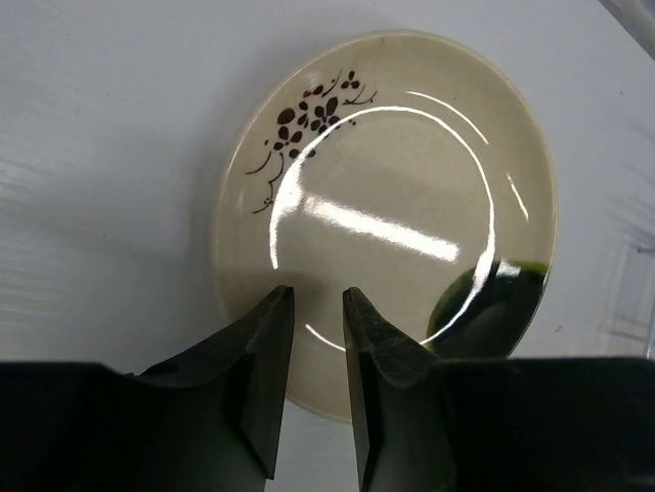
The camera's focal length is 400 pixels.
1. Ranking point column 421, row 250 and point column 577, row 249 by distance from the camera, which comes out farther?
Point column 577, row 249
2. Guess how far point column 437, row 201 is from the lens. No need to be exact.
Roughly 17cm
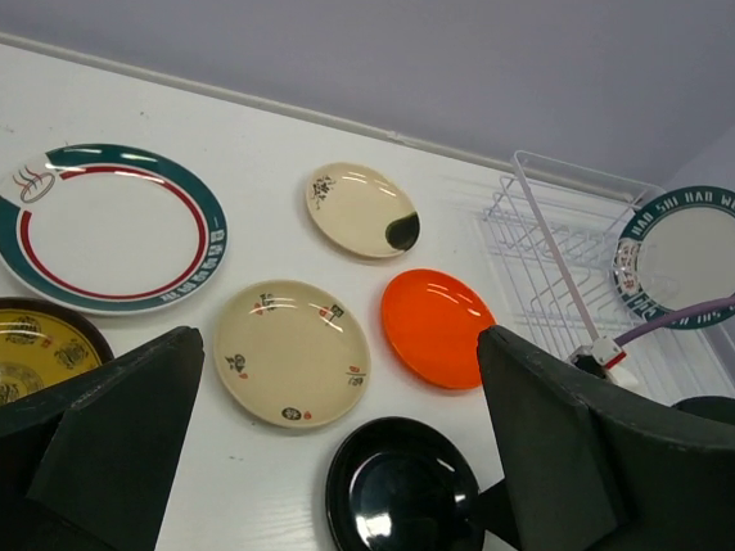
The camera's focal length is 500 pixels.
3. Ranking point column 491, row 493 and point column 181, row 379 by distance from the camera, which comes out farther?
Point column 491, row 493
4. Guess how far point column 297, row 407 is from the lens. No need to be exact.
Roughly 44cm
